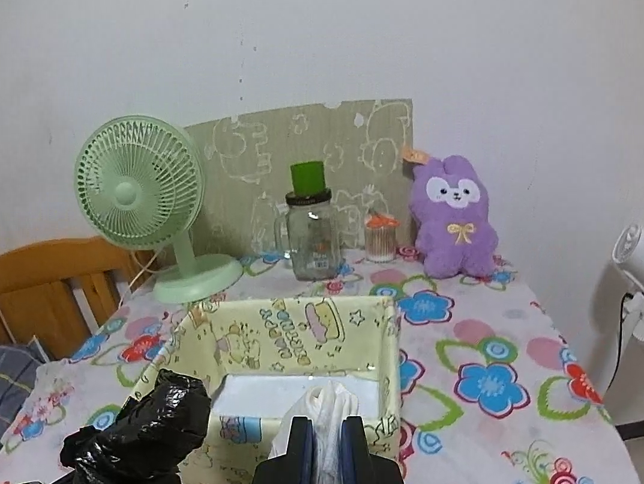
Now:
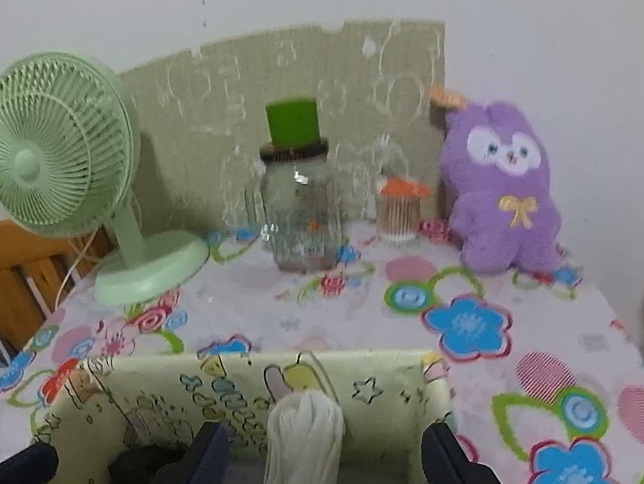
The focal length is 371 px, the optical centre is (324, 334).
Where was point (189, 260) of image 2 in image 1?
[229, 274]
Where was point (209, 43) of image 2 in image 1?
[244, 113]
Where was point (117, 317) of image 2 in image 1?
[178, 309]
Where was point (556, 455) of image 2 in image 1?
[477, 370]
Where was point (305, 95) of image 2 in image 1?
[314, 155]
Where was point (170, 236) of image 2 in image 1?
[211, 257]
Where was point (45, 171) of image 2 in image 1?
[139, 199]
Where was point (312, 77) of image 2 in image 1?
[319, 142]
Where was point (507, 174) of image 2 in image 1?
[453, 208]
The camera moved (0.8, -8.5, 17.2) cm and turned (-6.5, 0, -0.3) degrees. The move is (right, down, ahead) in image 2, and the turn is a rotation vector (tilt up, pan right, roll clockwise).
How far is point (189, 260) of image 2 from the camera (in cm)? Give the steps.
Same point in image 1: (229, 274)
Lens distortion: too large to triangulate
Estimated depth ≈ 44.8 cm
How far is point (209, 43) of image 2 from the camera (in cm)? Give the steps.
Same point in image 1: (244, 113)
Lens distortion: too large to triangulate
Estimated depth ≈ 35.6 cm
